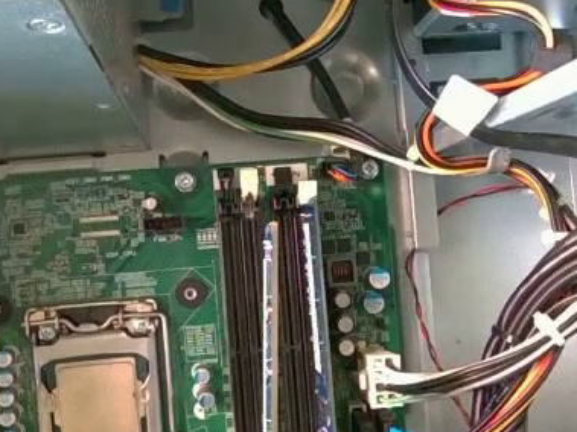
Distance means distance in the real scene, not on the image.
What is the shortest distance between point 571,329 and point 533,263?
82 mm

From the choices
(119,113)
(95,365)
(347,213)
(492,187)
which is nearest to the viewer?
(119,113)

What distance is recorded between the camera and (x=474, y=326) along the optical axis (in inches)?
10.33

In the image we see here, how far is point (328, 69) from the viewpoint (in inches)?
10.13

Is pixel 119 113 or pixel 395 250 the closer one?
pixel 119 113

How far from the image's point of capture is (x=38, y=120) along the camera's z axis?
176mm

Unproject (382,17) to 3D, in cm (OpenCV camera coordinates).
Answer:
(3.9, -8.3, 26.1)

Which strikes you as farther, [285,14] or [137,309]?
[285,14]

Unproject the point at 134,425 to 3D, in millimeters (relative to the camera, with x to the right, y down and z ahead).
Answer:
(-58, 79, 220)

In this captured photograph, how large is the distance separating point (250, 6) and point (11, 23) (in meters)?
0.164

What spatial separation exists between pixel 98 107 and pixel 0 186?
0.279 ft

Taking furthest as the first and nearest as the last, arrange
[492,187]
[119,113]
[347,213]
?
1. [492,187]
2. [347,213]
3. [119,113]

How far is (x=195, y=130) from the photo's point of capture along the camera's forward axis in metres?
0.247

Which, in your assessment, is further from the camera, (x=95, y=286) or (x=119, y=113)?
(x=95, y=286)

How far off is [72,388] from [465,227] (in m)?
0.172

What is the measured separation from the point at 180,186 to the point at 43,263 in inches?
2.40

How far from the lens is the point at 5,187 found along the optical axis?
22.5cm

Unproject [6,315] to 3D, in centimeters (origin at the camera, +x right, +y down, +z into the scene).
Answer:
(-10.8, 3.8, 22.1)

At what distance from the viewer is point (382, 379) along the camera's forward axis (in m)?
0.214

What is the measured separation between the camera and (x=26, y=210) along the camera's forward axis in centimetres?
22.6

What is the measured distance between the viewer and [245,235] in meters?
0.231

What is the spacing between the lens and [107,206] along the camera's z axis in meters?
0.230

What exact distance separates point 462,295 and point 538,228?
4.4 cm
